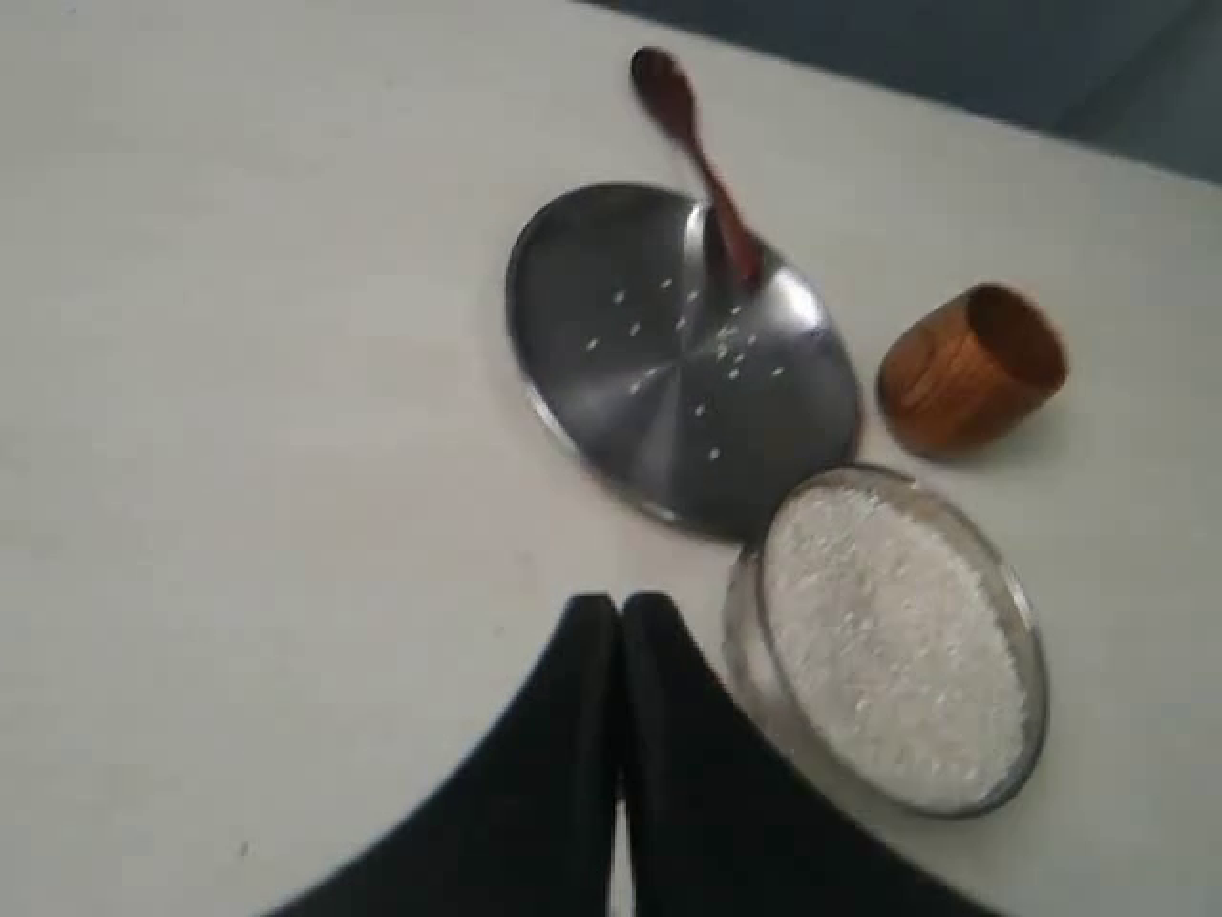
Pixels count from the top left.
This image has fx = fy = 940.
[request] Would pushing the cup located at column 982, row 362 toward the spoon located at column 663, row 90 send it rightward in this image?
[reply] No
[request] If a printed copy of the photo were rotated by 180 degrees twice, where would the cup located at column 982, row 362 be, right or left?
[reply] Right
